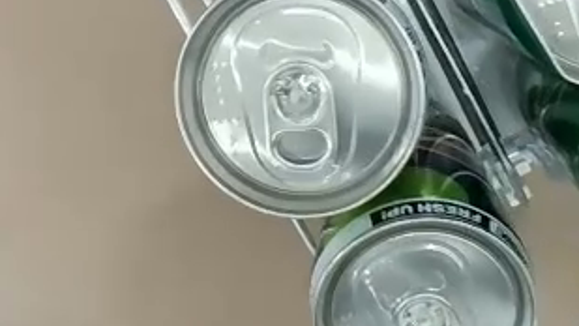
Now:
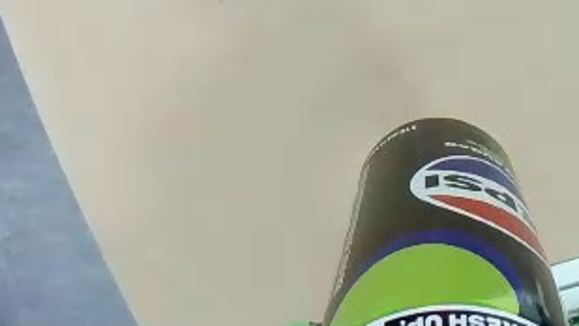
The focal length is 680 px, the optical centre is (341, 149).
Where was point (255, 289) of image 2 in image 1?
out of view
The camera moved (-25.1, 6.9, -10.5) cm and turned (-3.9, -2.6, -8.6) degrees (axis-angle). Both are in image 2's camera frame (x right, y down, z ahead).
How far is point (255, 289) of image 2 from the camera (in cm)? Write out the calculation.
Same point in image 1: out of view, so can't triangulate
Estimated depth ≈ 51.3 cm
